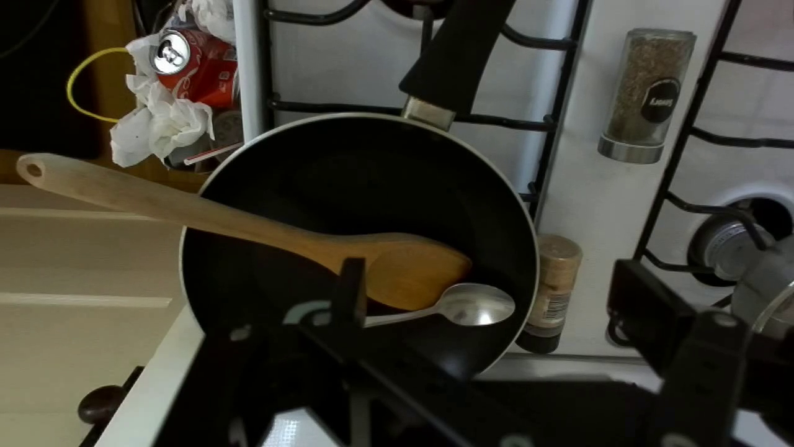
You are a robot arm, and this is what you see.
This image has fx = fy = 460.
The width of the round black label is 2.2cm.
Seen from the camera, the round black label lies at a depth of 31.8cm.
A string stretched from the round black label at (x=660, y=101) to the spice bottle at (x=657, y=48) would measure 3.5cm.
